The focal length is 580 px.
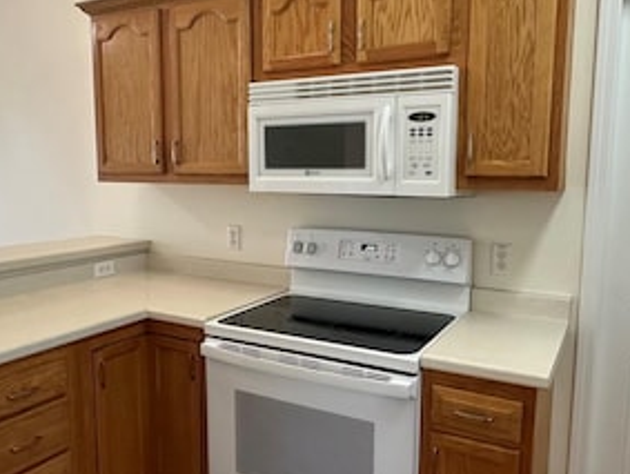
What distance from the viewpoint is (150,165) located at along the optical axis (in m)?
2.48

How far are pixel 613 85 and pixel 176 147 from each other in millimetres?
1632

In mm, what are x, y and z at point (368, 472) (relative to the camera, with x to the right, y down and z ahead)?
(160, 731, 1787)

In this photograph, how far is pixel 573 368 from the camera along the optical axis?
83.0 inches

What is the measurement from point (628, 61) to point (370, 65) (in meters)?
0.85

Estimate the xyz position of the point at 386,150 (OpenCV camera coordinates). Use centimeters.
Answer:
(22, -28, 187)

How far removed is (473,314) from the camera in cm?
215

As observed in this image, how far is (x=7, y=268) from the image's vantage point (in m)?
2.27

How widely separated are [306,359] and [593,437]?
3.74ft

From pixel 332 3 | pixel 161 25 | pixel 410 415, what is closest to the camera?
pixel 410 415

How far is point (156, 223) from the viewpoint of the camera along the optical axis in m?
2.96

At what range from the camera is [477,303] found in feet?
7.17

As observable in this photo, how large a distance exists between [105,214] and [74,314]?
116cm

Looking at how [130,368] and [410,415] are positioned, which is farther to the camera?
[130,368]

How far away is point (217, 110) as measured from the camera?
2281 millimetres

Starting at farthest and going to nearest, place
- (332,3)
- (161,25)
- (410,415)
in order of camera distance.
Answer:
(161,25)
(332,3)
(410,415)

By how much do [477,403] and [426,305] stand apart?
616mm

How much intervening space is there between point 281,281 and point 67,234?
1.46 meters

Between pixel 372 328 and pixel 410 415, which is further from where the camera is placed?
pixel 372 328

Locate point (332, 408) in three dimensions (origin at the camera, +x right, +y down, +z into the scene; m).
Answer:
(0.05, 0.54, 1.80)

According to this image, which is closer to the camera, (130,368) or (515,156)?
(515,156)

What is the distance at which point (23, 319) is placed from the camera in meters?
2.00

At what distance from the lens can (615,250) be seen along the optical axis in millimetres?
2037
